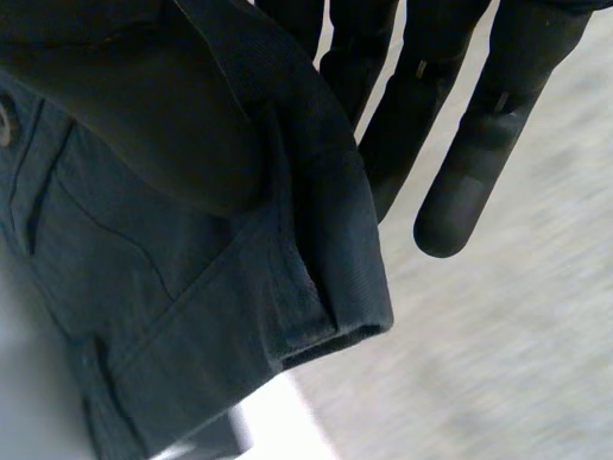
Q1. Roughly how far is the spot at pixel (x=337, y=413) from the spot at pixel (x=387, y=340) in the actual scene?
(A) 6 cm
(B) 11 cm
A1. B

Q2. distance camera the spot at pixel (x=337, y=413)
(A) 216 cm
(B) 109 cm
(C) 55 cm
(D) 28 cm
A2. C

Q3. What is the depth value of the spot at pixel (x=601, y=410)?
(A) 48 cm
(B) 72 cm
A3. A

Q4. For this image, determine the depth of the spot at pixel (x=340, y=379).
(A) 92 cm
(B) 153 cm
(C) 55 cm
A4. C

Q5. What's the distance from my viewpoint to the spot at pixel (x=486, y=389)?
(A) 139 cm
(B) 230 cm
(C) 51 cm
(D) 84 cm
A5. C

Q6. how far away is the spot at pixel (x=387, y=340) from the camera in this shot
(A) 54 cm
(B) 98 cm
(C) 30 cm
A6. A

